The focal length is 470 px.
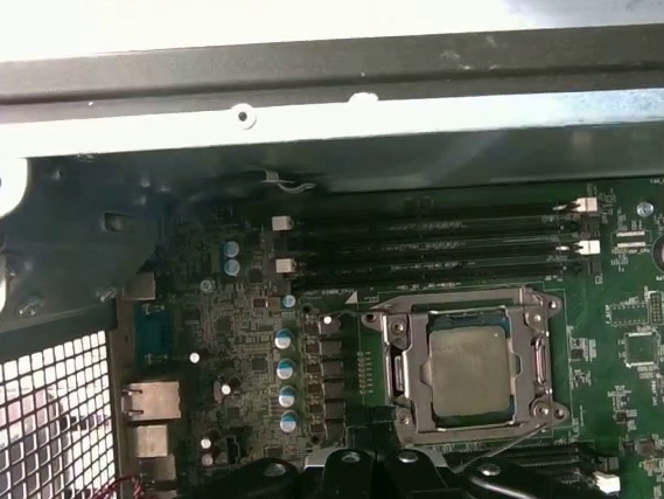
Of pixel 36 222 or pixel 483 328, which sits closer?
pixel 36 222

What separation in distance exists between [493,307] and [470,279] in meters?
0.018

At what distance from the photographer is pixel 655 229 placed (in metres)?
0.237

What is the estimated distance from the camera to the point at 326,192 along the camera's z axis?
0.770ft

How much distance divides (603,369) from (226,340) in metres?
0.195

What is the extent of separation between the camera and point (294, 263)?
0.733 ft

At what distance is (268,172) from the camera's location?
0.625ft

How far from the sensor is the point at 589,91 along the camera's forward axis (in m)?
0.087

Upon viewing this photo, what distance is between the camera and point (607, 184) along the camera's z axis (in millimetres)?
237

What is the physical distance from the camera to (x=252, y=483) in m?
0.101

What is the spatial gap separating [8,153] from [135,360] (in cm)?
15.4

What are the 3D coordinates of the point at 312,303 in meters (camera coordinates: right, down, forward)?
(-0.010, 0.027, 0.236)

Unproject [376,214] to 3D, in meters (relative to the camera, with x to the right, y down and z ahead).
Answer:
(0.023, -0.018, 0.236)

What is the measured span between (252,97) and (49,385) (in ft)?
0.430

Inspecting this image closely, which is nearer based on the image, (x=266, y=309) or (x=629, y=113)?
(x=629, y=113)

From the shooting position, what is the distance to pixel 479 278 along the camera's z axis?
0.771 feet

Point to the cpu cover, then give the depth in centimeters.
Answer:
[392,366], 23.2 centimeters

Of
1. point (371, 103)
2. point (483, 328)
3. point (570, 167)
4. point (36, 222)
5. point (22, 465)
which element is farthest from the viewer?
point (483, 328)
